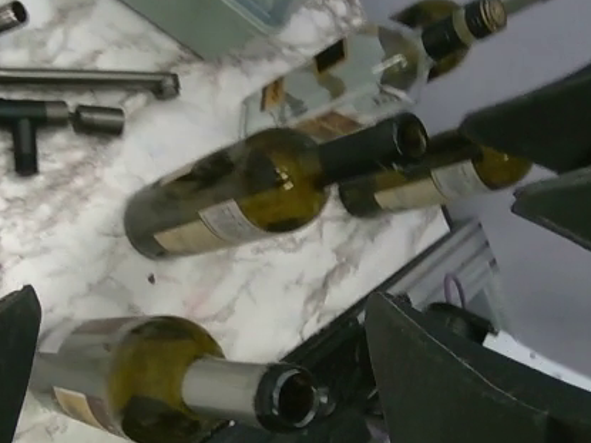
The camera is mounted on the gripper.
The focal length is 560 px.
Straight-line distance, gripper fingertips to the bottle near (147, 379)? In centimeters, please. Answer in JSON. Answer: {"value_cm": 15.4}
